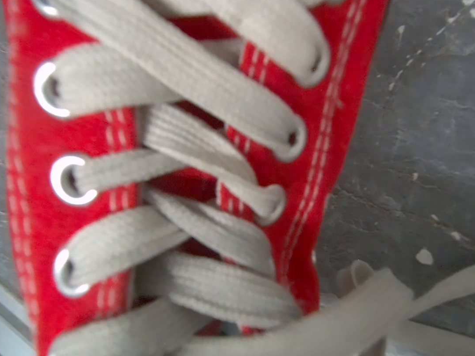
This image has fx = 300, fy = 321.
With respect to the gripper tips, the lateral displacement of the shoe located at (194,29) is 0.5 inches to the left.
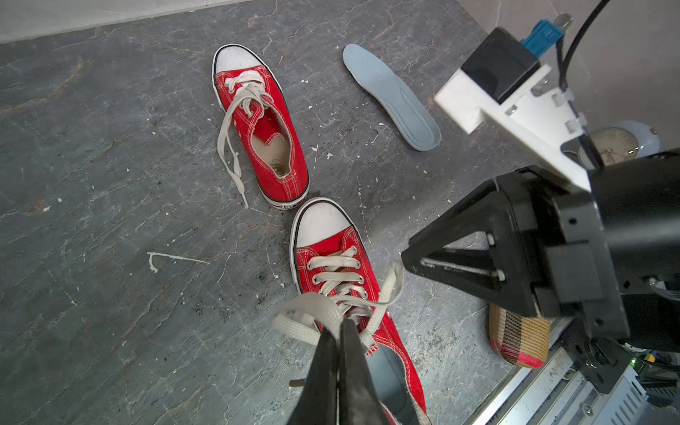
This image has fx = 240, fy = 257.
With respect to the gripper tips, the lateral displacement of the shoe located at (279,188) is 2.7 inches to the left.
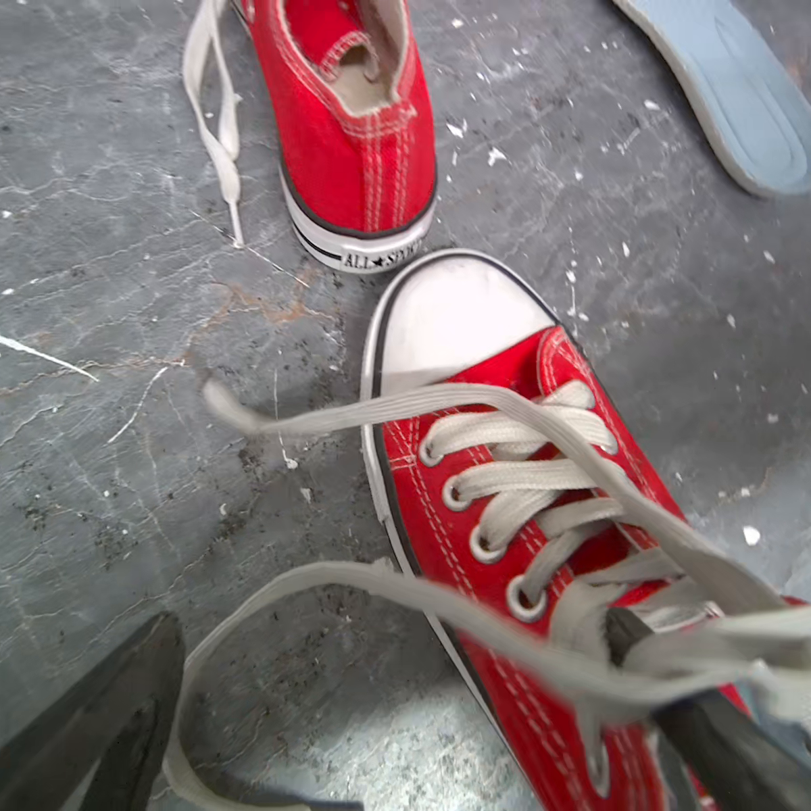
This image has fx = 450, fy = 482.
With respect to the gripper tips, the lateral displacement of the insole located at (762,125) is 8.6 inches to the right.
